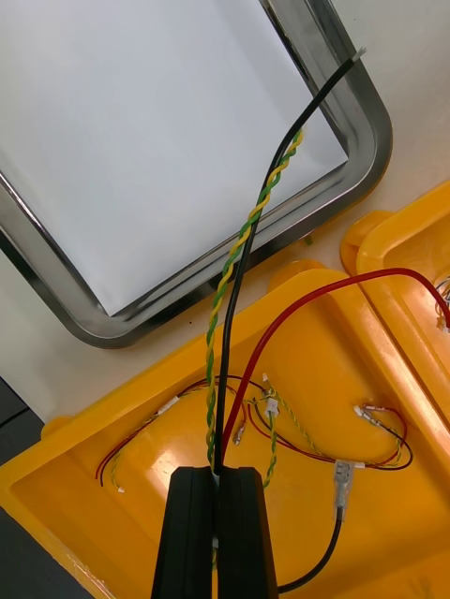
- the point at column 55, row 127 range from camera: 25.7 centimetres
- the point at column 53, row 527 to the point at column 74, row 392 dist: 10.5 centimetres
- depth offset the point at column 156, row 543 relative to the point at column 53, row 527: 7.6 centimetres
